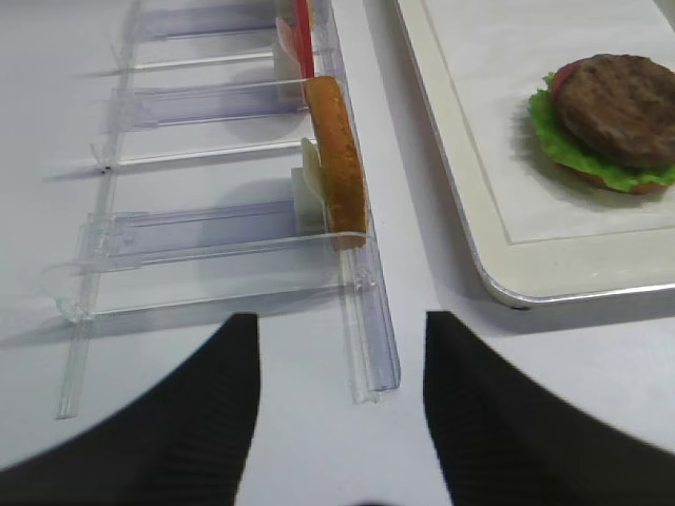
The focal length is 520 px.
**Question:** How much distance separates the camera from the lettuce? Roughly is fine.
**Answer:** 37 cm

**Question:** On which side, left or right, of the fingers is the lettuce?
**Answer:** right

